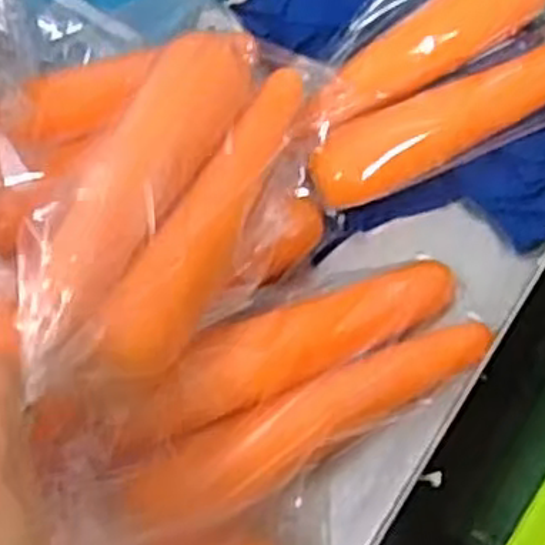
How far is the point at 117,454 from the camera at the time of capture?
17.99 inches

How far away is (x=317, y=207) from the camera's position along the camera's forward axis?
537 millimetres

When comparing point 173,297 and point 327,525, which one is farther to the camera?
point 327,525

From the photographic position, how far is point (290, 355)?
48.3 cm

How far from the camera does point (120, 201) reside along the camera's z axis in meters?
0.442

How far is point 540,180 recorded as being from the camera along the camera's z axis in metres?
0.554

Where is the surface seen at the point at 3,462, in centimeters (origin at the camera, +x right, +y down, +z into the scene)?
(-9.6, 6.8, 35.0)

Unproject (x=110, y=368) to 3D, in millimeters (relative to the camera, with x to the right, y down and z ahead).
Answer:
(-72, 43, 431)

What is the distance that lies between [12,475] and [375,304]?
0.222 meters

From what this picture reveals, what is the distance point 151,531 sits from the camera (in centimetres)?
45.0

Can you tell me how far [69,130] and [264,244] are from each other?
0.124 metres

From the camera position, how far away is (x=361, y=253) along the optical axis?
0.572 metres

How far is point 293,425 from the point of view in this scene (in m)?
0.469

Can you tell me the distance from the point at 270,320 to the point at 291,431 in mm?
59

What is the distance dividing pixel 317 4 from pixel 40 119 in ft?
0.657

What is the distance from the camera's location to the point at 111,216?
17.30 inches

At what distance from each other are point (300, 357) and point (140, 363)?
0.087m

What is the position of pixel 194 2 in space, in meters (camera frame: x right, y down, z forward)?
(-0.049, -0.172, 0.583)
